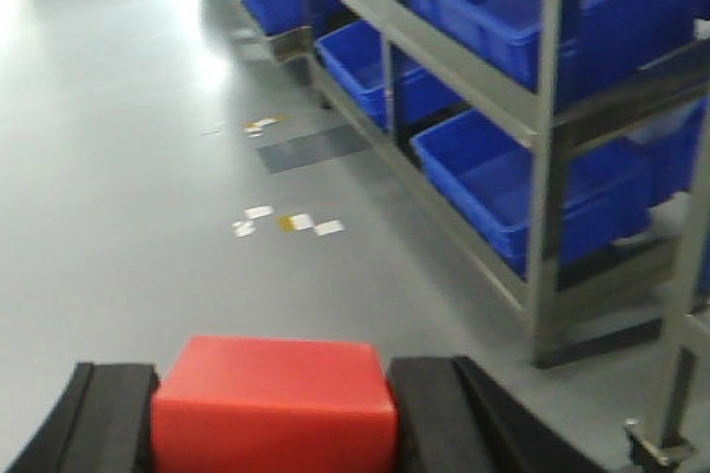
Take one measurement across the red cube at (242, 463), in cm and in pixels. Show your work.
Actual span: about 3.2 cm
Endpoints: (155, 463), (393, 463)
Span in pixels = 393 - 155 = 238 px
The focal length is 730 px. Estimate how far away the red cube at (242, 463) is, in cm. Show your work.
Depth = focal length * actual span / span in pixels = 730 * 3.2 / 238 = 9.8 cm
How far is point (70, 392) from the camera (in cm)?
10.2
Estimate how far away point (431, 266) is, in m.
1.698
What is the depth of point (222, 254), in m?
1.847
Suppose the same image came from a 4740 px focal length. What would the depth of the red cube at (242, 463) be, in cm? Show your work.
Depth = focal length * actual span / span in pixels = 4740 * 3.2 / 238 = 63.7 cm
